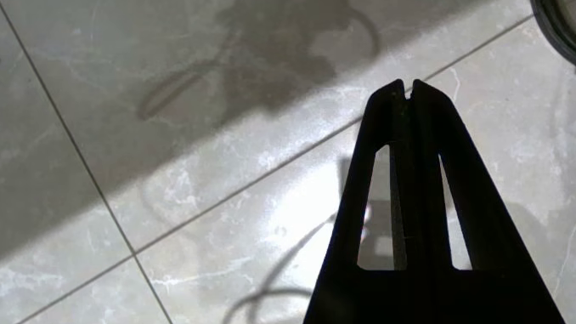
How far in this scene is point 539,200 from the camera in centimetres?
63.4

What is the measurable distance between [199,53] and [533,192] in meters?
0.44

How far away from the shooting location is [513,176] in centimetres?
64.1

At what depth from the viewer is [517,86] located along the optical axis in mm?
647

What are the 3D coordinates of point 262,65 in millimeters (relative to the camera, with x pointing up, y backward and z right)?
(120, -693, -29)

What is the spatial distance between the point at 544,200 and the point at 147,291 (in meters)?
0.49

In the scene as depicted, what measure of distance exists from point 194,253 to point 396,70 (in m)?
0.33

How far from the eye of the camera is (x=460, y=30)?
66.1 centimetres

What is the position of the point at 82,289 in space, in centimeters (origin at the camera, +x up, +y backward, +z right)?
(-15.1, -70.8, -24.1)

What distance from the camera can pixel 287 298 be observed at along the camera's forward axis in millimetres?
669

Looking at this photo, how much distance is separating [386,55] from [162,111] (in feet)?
0.93

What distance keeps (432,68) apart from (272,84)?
198 millimetres

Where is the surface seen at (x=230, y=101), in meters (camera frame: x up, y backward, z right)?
(0.075, -0.694, -0.068)

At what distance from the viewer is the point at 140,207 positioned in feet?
2.30

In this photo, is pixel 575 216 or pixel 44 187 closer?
pixel 575 216

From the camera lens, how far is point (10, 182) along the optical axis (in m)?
0.73

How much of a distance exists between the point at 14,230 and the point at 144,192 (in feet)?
0.55

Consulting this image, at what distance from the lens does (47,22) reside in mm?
734

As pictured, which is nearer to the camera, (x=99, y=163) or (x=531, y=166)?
(x=531, y=166)

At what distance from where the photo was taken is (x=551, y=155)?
63.5 cm

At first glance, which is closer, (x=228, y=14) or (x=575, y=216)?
(x=575, y=216)
